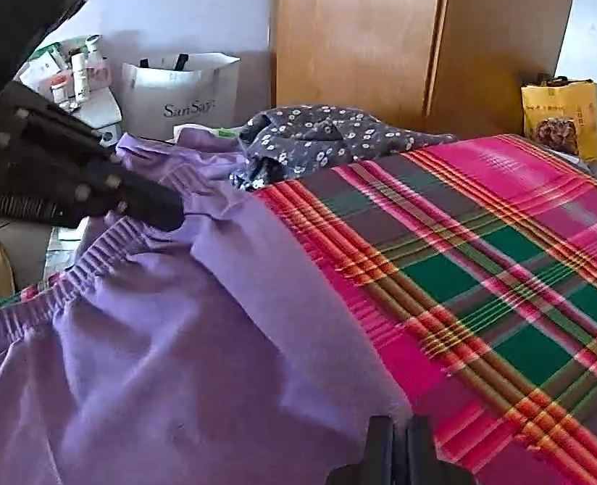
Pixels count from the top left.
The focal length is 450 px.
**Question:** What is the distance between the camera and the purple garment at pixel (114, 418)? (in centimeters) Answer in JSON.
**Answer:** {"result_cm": 18.5}

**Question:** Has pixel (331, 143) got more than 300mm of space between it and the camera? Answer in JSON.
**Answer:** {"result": true}

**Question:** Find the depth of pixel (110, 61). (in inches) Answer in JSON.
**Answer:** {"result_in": 51.8}

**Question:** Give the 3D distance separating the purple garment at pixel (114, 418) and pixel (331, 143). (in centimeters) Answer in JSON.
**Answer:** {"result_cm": 32.3}

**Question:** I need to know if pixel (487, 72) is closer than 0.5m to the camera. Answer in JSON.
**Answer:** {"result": false}

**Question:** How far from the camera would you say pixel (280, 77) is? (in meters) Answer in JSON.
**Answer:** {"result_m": 1.144}

